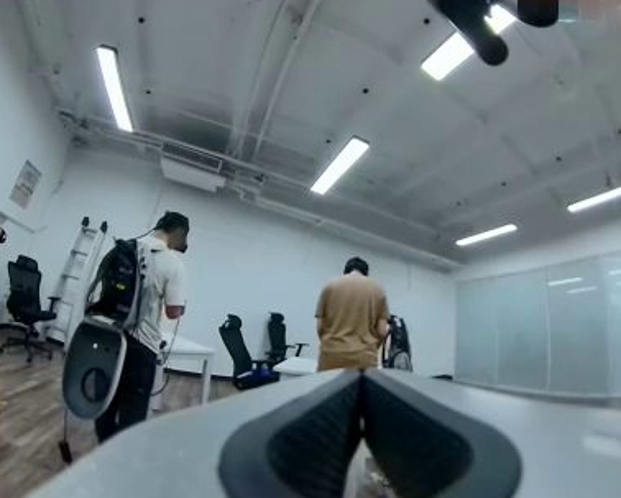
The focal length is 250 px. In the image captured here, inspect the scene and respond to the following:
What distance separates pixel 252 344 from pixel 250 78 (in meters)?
3.270

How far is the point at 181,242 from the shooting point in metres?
1.378

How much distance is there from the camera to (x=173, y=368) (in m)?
2.948

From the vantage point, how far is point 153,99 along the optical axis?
102.61 inches

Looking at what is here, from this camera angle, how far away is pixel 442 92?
6.916ft

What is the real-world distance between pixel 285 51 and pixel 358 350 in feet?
8.413

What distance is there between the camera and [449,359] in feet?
14.491

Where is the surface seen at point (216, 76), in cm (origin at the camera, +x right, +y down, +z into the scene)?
(-105.6, -182.1, 229.7)

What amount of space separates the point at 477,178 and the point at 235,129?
11.766 ft

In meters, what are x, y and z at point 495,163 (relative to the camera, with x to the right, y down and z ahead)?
(2.650, -1.268, 2.886)

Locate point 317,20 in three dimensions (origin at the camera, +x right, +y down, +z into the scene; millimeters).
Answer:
(-5, -1968, 1688)

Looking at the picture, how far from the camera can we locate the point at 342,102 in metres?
2.572

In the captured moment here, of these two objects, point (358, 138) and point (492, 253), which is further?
point (492, 253)

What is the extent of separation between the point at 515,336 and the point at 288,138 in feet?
16.042

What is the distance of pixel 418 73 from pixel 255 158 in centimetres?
243.8

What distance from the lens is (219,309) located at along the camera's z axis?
3.314 meters

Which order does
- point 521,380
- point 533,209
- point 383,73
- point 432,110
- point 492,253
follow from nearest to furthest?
point 383,73 → point 432,110 → point 521,380 → point 533,209 → point 492,253

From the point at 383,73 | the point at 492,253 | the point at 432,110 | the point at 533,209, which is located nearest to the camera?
the point at 383,73

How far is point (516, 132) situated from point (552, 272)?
246.8 centimetres

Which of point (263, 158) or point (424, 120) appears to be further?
point (263, 158)

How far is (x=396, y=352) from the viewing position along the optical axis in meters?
1.324

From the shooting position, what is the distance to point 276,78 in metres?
2.306
